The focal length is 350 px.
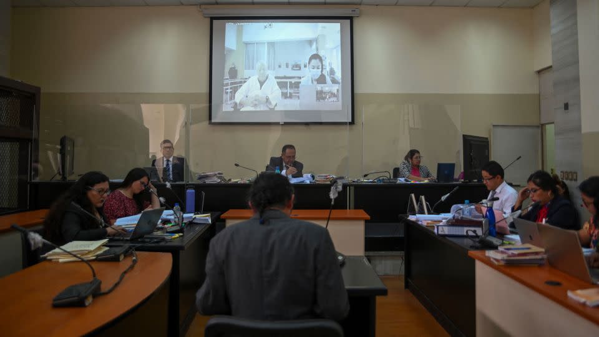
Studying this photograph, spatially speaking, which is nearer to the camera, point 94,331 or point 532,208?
point 94,331

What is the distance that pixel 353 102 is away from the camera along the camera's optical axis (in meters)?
5.72

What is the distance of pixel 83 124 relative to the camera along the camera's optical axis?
4.92 m

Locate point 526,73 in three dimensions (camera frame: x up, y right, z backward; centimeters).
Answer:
(159, 378, -587)

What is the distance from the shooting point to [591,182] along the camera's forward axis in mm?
2010

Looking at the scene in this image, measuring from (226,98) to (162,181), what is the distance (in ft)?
6.71

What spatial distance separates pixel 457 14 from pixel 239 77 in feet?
12.4

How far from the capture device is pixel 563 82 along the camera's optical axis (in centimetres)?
375

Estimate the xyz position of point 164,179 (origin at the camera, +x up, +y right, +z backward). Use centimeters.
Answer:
(-13, -165, -430)

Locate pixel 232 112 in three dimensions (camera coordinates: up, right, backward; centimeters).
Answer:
(92, -109, -571)

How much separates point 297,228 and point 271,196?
0.18 m

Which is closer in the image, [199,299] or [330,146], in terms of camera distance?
[199,299]

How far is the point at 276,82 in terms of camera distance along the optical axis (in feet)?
18.8

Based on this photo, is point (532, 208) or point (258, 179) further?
point (532, 208)

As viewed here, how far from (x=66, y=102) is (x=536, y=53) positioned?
7.75m

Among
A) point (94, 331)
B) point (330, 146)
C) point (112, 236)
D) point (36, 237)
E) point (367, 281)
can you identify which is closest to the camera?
point (94, 331)

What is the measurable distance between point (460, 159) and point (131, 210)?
15.3 feet

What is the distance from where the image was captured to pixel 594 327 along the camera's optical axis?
1.26 m

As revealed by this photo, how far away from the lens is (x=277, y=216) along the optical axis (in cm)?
130

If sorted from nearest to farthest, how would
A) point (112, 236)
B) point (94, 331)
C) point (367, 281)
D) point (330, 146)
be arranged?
1. point (94, 331)
2. point (367, 281)
3. point (112, 236)
4. point (330, 146)

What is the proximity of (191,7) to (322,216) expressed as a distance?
4386 mm

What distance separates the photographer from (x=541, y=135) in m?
5.83

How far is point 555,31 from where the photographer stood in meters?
3.87
